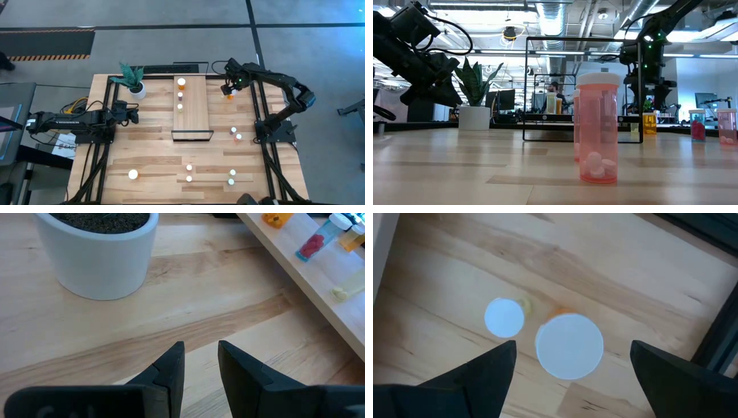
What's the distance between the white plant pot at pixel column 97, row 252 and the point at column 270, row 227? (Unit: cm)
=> 26.7
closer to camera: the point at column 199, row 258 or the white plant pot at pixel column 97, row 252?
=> white plant pot at pixel column 97, row 252
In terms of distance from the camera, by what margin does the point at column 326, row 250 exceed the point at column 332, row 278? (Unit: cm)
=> 4.7
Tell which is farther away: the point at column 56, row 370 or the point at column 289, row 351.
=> point at column 289, row 351
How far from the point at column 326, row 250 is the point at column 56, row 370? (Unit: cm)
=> 41.0
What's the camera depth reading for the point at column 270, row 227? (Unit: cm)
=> 28.4
